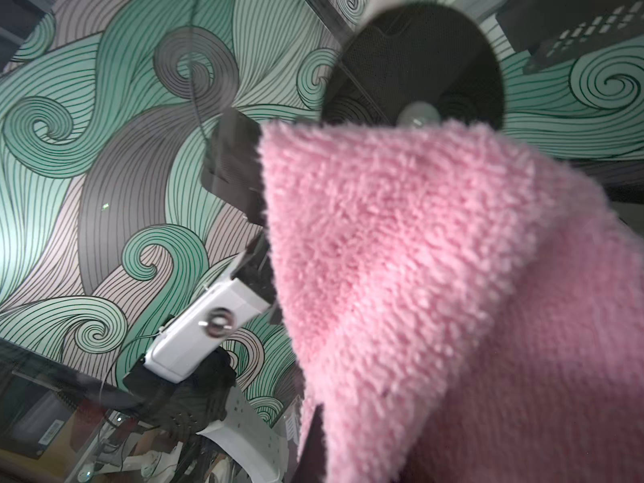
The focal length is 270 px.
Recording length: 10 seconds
How far apart, point to point, are pixel column 301, row 288 and the pink cloth at column 450, row 292? I need it in centimeters.
approximately 3.0 cm
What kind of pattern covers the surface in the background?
Swirling wave-like lines
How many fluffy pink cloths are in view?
There is one fluffy pink cloth in view.
Identify whichever of the pink cloth at column 450, row 292 and pixel column 172, row 91 lies farther from the camera.
pixel column 172, row 91
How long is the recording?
10 seconds
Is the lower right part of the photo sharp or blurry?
The lower right part of the photo looks blurry.
closest to cam between pixel column 29, row 52 and pixel column 301, row 288?
pixel column 301, row 288
What's the distance to pixel column 195, row 83 from the camera position? I need it in centimeters.
approximately 64.4 cm
